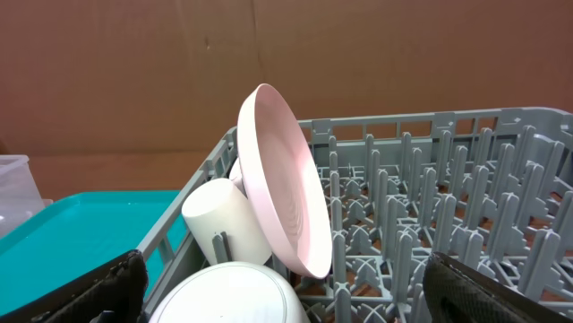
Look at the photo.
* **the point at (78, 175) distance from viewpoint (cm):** 64
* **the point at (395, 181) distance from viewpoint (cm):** 45
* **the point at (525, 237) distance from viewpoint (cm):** 33
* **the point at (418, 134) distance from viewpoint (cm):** 51
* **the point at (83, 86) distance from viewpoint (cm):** 66
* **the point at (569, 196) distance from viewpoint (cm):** 29
